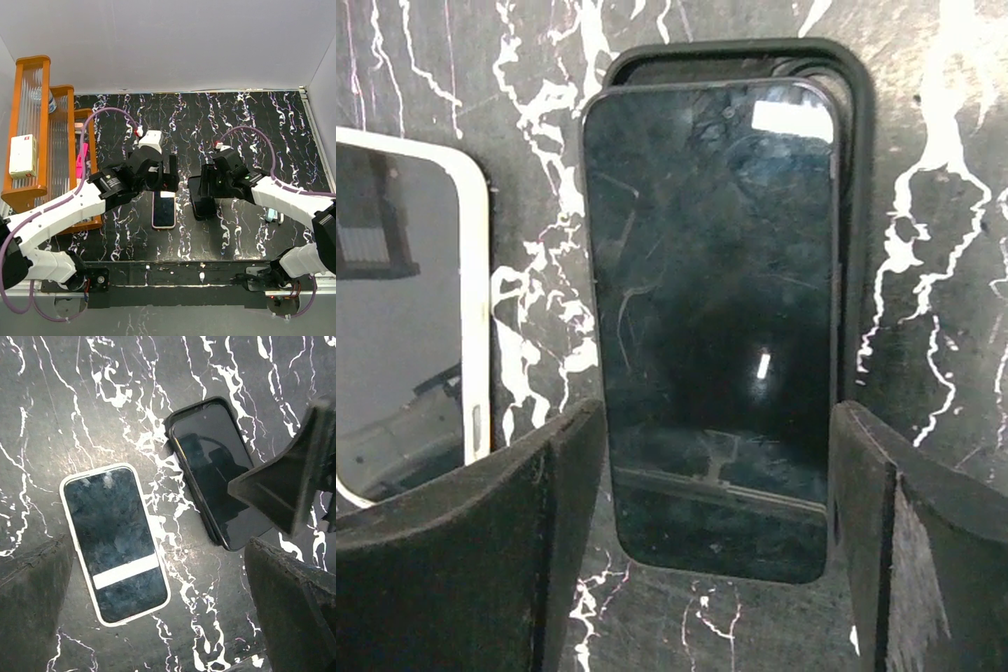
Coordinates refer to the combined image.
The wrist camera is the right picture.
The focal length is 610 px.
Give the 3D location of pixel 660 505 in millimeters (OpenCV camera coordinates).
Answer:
(-3, 54, 195)

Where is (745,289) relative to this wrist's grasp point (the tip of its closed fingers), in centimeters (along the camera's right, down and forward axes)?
(0.9, -3.2, 1.5)

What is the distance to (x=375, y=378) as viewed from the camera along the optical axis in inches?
9.99

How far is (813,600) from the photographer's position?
205 millimetres

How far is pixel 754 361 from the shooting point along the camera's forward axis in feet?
0.553

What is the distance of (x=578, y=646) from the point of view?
10.28 inches

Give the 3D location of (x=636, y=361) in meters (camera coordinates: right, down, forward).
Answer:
(-0.010, 0.008, 0.183)

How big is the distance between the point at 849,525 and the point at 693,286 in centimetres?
8.0

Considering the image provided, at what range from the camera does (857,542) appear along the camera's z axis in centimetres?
10.6

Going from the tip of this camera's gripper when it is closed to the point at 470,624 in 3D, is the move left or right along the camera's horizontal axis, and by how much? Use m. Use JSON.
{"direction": "left", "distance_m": 0.035}

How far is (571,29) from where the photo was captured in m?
0.183

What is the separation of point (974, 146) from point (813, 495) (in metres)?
0.105

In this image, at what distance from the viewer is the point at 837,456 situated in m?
0.127

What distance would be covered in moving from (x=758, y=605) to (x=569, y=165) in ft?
0.542

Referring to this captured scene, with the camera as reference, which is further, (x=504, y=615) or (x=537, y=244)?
(x=537, y=244)

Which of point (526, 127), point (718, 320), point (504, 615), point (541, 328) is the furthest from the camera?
point (541, 328)

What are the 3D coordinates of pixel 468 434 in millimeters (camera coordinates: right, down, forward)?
(-74, 37, 235)

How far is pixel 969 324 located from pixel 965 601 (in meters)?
0.120

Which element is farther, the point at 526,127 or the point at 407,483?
the point at 407,483

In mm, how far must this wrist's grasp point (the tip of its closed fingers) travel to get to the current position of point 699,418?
32

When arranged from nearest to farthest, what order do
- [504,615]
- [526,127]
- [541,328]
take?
[504,615], [526,127], [541,328]

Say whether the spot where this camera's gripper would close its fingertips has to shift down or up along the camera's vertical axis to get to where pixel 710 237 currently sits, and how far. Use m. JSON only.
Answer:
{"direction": "up", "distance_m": 0.046}

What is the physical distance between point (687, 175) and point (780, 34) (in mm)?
45

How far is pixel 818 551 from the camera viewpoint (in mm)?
179

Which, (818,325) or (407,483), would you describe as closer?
(818,325)

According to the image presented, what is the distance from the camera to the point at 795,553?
182 mm

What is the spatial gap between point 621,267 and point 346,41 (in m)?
0.130
